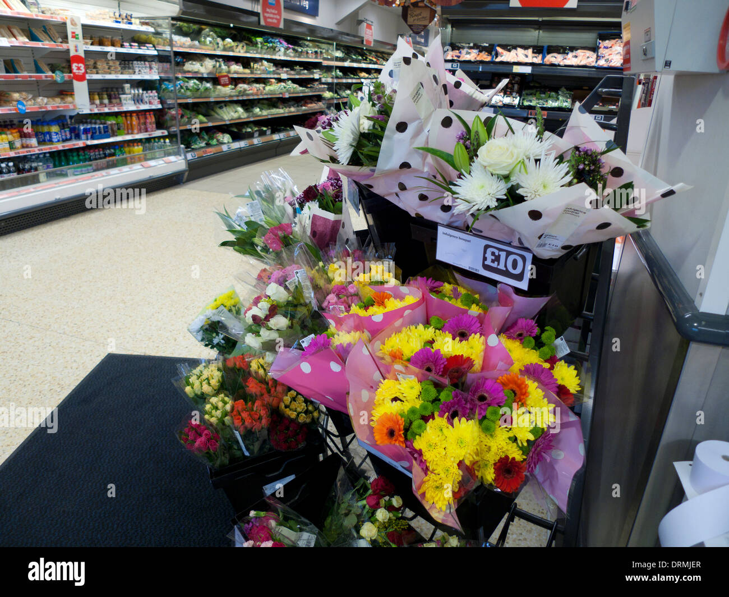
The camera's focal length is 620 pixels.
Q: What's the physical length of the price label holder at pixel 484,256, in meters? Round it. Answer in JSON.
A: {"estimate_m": 0.2}
